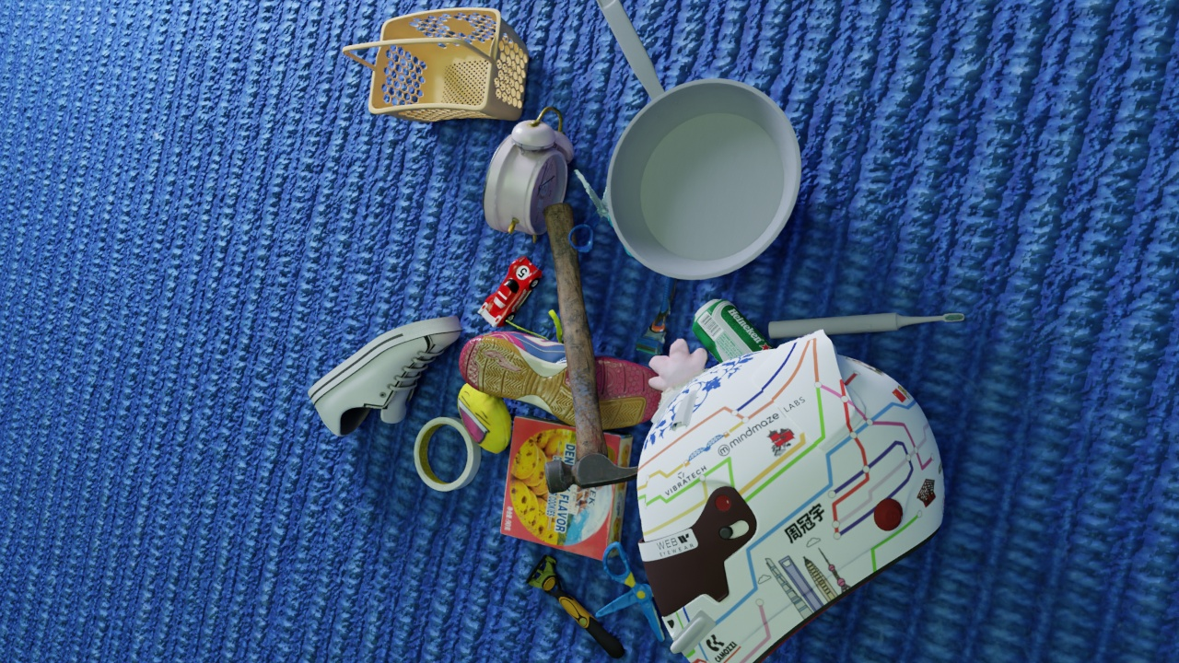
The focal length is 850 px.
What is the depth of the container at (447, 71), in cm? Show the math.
Edges: (342, 53), (527, 50)
Actual size ≈ 22.6 cm
Size in the image = √((527 − 342)² + (53 − 50)²) = 185 px
Depth = focal length × actual size / size in the image = 850 × 22.6 / 185 = 103.8 cm
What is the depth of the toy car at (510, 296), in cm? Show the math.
Edges: (532, 262), (488, 323)
Actual size ≈ 9.2 cm
Size in the image = √((532 − 488)² + (323 − 262)²) = 75 px
Depth = focal length × actual size / size in the image = 850 × 9.2 / 75 = 104.3 cm
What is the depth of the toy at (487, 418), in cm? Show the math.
Edges: (467, 383), (499, 452)
Actual size ≈ 9.3 cm
Size in the image = √((499 − 467)² + (452 − 383)²) = 76 px
Depth = focal length × actual size / size in the image = 850 × 9.3 / 76 = 104.0 cm
